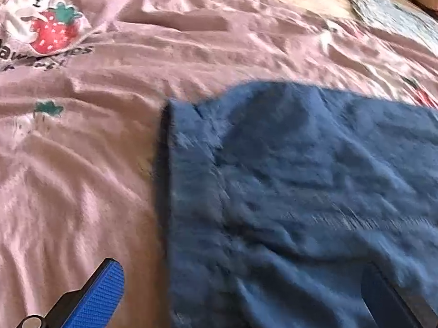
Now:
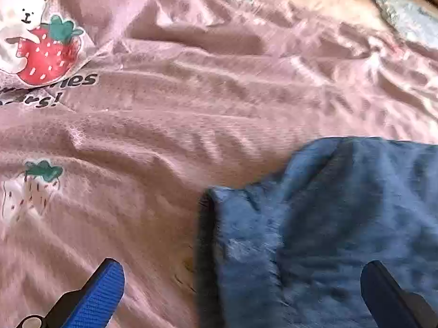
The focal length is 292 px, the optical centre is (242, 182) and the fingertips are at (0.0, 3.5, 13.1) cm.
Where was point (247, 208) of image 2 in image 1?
[193, 113]
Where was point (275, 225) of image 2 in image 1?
[217, 133]
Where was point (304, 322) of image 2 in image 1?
[230, 188]
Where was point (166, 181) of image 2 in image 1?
[140, 111]
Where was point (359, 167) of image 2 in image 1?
[288, 97]
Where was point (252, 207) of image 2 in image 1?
[197, 113]
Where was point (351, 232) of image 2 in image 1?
[276, 138]
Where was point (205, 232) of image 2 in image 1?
[162, 132]
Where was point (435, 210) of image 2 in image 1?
[365, 140]
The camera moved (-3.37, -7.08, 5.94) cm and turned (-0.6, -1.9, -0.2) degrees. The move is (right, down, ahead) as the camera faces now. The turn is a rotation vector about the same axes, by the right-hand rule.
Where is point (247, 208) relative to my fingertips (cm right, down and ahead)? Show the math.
Match in image 1: (193, 113)
Lens distortion: small
Without the rotation = (193, 113) rotated by (0.6, 1.9, 0.2) degrees = (203, 110)
Parallax in y = 110 - 208 = -98 px
Pixels from centre = 110 - 182 = -72 px
Depth = (focal length * move down - pixels from centre * move ahead) / parallax = (292 * (-7.08) - (-72) * 5.94) / (-98) = (-2067.36 - (-427.68)) / (-98) = -1639.68 / (-98) = 16.7 cm
Right of the camera = (x - centre x) * depth / focal length = (247 - 242) * 16.7 / 292 = 0.3 cm
Down from the camera = (y - centre y) * depth / focal length = (208 - 182) * 16.7 / 292 = 1.5 cm
Offset = (right, down, depth) - fingertips = (0.3, 1.5, 16.7) - (0.0, 3.5, 13.1) = (0.3, -2.0, 3.6) cm
Is that point where the fingertips would close? no
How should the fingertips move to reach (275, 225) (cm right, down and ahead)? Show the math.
Match in image 1: (217, 133)
Lens distortion: small
Without the rotation = (217, 133) rotated by (0.6, 1.9, 0.2) degrees = (227, 130)
Parallax in y = 130 - 225 = -95 px
Pixels from centre = 130 - 182 = -52 px
Depth = (focal length * move down - pixels from centre * move ahead) / parallax = (292 * (-7.08) - (-52) * 5.94) / (-95) = (-2067.36 - (-308.88)) / (-95) = -1758.48 / (-95) = 18.5 cm
Right of the camera = (x - centre x) * depth / focal length = (275 - 242) * 18.5 / 292 = 2.1 cm
Down from the camera = (y - centre y) * depth / focal length = (225 - 182) * 18.5 / 292 = 2.7 cm
Offset = (right, down, depth) - fingertips = (2.1, 2.7, 18.5) - (0.0, 3.5, 13.1) = (2.1, -0.8, 5.4) cm
Is that point where the fingertips would close? no
